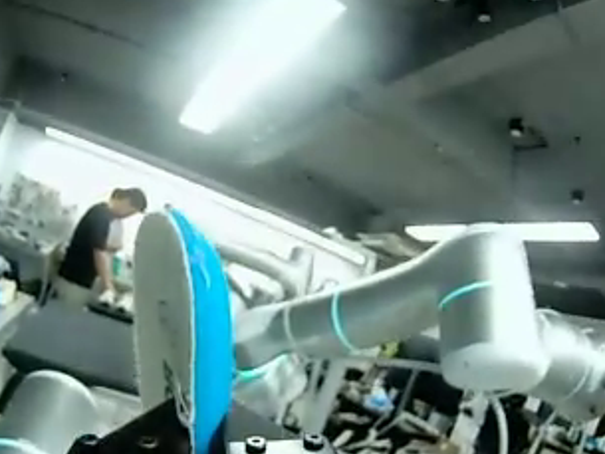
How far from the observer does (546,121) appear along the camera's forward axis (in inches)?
106.03

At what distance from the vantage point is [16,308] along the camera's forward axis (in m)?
1.48

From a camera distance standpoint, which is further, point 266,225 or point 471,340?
point 266,225

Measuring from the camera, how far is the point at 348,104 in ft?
9.80

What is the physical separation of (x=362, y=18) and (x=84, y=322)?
92.92 inches

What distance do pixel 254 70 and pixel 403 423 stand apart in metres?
2.09

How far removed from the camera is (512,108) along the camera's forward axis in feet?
8.90

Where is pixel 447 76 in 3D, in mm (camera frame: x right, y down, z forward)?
(907, -889, 2312)

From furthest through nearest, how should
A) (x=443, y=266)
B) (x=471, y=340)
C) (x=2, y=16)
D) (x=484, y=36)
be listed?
(x=2, y=16), (x=484, y=36), (x=443, y=266), (x=471, y=340)

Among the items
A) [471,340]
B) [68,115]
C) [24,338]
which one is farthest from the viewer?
[68,115]

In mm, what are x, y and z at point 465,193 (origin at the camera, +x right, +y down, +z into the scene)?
(1643, -343, 3973)

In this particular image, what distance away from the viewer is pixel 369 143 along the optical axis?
147.02 inches

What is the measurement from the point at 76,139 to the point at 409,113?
3450mm

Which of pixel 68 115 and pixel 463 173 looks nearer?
pixel 463 173

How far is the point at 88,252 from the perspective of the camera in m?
2.45

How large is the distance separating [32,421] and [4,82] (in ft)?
16.00

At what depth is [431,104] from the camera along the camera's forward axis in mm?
3045

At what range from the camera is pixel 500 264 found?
440mm

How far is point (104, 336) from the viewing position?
68.88 inches

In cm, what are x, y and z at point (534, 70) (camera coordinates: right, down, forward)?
(155.0, -99.0, 227.1)

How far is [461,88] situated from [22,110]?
4367mm

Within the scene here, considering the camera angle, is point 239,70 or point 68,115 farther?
point 68,115

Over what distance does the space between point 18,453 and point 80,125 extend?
4.55 m
